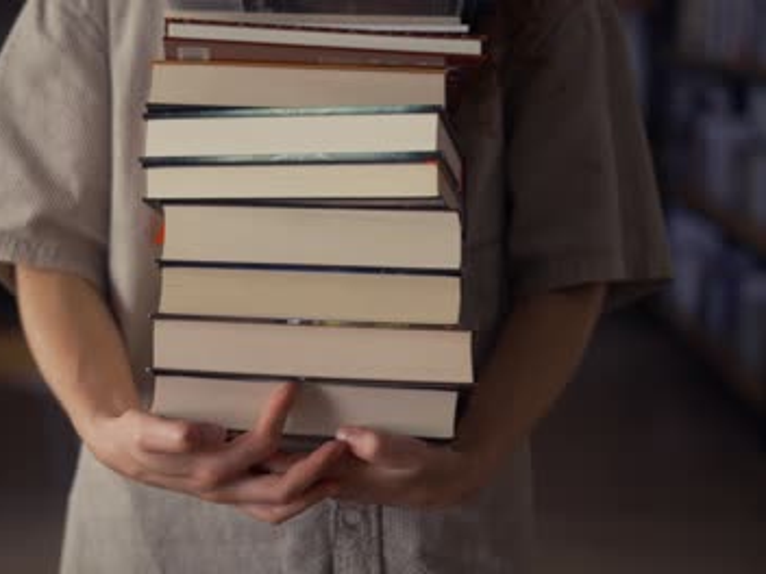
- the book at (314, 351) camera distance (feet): 5.0
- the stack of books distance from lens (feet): 4.9
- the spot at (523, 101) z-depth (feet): 5.6
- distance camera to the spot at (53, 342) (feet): 5.5
